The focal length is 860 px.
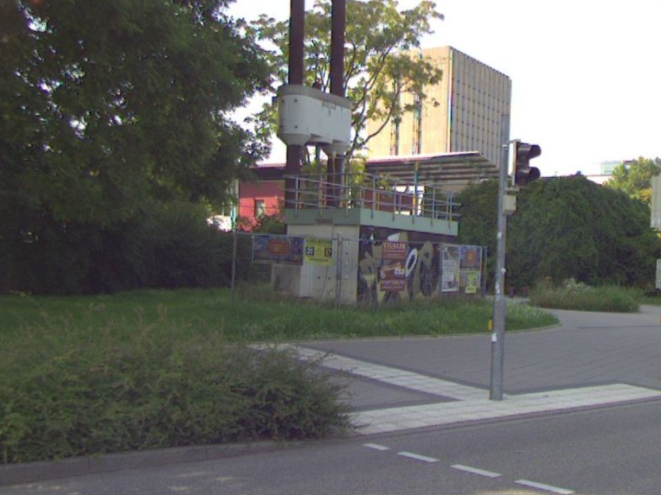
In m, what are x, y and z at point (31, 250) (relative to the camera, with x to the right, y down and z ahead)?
(-7.64, 0.10, 22.43)

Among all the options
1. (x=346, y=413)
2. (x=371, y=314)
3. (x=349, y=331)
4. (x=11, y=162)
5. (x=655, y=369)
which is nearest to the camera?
(x=346, y=413)

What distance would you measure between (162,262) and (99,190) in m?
14.2

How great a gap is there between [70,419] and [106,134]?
342 inches

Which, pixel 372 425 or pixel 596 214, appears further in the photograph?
pixel 596 214

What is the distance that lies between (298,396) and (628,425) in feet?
11.8

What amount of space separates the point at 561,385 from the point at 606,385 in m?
0.79

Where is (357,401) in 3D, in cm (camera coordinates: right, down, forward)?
(32, 174, 1000)

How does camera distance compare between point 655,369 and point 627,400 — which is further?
point 655,369

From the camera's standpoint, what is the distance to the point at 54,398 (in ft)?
22.6

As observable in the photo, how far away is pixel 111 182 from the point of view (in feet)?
48.3

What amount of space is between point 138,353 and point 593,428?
4.61 m

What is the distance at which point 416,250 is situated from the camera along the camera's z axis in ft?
77.6

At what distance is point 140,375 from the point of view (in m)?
7.48

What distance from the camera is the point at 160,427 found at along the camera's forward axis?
722 centimetres

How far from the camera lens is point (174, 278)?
28.6 meters

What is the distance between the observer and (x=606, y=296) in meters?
30.8

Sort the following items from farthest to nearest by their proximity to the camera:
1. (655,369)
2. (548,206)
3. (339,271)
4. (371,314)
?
(548,206) > (339,271) > (371,314) > (655,369)

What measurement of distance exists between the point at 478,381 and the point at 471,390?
30.8 inches

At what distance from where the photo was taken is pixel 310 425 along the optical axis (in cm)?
797

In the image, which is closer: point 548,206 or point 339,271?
point 339,271

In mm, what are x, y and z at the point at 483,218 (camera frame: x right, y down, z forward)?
(7914, -1446, 44130)

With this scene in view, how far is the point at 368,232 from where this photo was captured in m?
21.9
